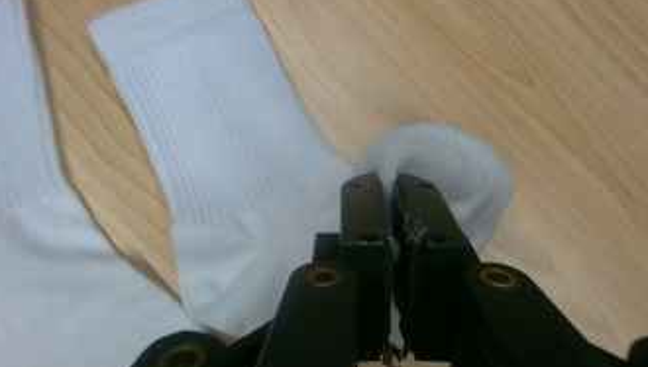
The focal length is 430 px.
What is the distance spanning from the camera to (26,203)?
0.174 m

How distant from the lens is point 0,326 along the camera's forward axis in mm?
162

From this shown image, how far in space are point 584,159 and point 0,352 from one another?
262 mm

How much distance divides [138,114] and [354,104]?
9.6 cm

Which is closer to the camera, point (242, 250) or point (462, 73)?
point (242, 250)

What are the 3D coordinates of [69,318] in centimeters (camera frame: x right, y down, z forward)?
(-9.7, 5.2, 16.5)

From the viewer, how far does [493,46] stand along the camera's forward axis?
21.3 cm

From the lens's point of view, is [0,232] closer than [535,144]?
Yes

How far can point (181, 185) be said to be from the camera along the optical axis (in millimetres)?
184

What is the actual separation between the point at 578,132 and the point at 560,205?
3.9cm

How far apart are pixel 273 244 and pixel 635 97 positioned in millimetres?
198

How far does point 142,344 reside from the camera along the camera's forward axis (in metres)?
0.166

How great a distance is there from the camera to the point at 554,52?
0.707 feet

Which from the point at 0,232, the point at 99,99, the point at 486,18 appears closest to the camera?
the point at 0,232

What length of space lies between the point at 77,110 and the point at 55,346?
0.097 meters

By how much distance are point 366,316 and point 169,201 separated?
0.421ft

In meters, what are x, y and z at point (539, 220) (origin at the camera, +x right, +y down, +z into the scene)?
(0.101, 0.017, 0.194)

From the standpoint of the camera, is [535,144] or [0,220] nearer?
[0,220]

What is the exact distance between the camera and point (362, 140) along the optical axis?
196mm

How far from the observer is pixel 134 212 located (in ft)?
0.592

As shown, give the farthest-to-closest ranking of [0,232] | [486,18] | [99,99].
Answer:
[486,18] → [99,99] → [0,232]

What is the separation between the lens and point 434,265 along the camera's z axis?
0.246ft

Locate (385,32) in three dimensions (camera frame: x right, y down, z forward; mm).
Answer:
(31, -74, 210)
